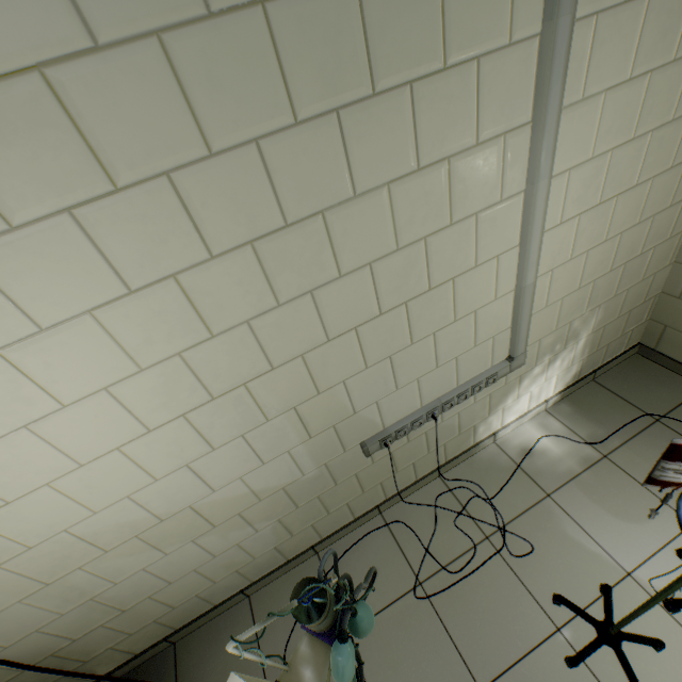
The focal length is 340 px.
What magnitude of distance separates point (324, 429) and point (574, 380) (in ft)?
7.05

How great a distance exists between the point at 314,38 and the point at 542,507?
104 inches

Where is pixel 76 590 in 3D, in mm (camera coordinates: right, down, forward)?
(-1201, 1134, 1547)

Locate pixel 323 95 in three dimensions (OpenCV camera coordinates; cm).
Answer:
(-5, -68, 94)

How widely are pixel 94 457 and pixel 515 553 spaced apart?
2.26 metres

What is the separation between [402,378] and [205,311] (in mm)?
1023

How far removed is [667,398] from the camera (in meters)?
2.50

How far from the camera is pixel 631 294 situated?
7.59 feet

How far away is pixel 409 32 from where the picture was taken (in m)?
0.95

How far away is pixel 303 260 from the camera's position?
1.17m

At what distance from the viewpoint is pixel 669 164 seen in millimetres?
1749

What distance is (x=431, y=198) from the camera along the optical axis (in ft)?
4.12

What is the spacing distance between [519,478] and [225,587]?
6.65ft

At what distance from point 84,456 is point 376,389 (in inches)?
47.4

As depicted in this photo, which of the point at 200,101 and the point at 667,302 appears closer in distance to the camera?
the point at 200,101

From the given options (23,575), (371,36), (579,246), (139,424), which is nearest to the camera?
(371,36)

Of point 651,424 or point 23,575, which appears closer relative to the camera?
point 23,575

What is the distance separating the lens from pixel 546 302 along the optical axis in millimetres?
1928

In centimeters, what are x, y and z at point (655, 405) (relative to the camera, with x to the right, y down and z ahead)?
(229, 47, 248)

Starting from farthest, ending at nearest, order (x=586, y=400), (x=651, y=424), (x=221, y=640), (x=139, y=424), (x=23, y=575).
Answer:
1. (x=586, y=400)
2. (x=651, y=424)
3. (x=221, y=640)
4. (x=23, y=575)
5. (x=139, y=424)

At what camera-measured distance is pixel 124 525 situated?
1463 millimetres

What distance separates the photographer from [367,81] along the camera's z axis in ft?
3.18

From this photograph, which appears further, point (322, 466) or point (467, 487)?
point (467, 487)
